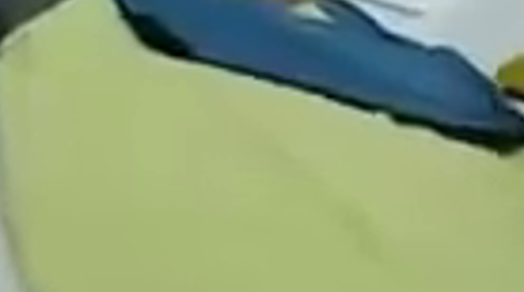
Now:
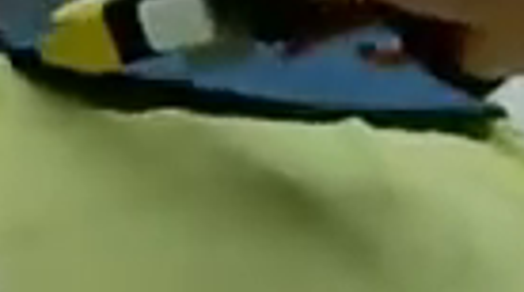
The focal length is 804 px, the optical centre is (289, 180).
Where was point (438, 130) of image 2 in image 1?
[477, 147]
